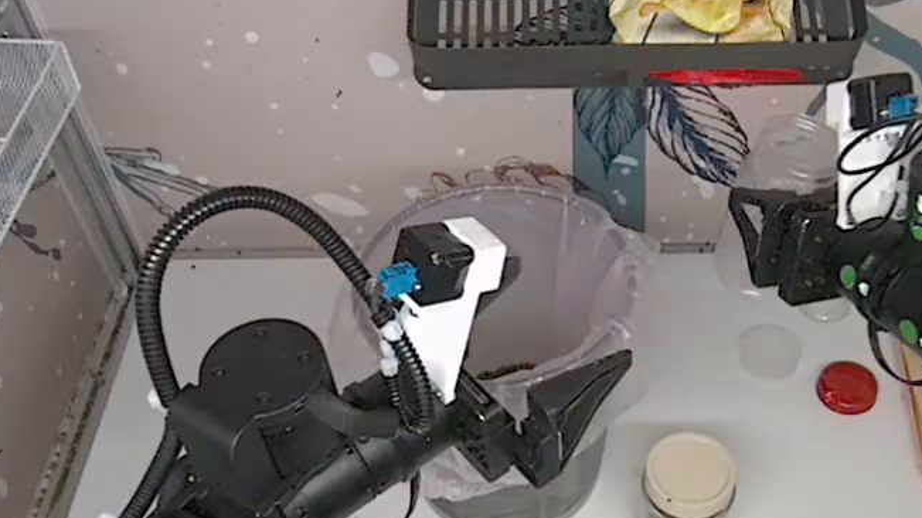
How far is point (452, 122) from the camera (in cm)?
116.1
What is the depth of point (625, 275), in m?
0.86
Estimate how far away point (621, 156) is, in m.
1.21
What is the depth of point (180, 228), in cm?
42.8
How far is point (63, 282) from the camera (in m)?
1.17
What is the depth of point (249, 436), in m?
0.45
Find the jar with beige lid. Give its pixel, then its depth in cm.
(690, 477), 90.8 cm
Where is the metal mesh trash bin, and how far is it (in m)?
(547, 510), 0.965 m
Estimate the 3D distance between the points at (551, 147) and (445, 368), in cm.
70.0
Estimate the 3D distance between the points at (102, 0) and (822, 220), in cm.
78.7
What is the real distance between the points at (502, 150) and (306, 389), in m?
0.78
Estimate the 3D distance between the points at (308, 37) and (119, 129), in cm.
25.1
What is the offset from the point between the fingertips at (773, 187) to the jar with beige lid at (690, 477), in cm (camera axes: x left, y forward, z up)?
4.1, 16.4, -23.2
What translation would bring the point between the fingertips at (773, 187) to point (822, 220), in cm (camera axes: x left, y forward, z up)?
-1.0, -10.1, -3.5
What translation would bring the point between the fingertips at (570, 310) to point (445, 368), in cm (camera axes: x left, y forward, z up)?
6.5, -8.0, -3.2
